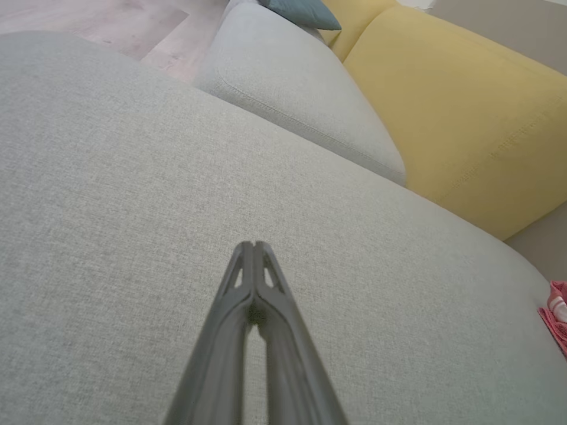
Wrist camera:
As seen in the photo, which lies farther from the camera: pixel (63, 159) or pixel (260, 158)?
(A) pixel (63, 159)
(B) pixel (260, 158)
(B)
Pixel (110, 219) or pixel (35, 61), farther from camera?
(A) pixel (35, 61)
(B) pixel (110, 219)
(A)
Give me the range from the camera to pixel (370, 395).
(A) 39.3 cm
(B) 20.6 cm
(B)
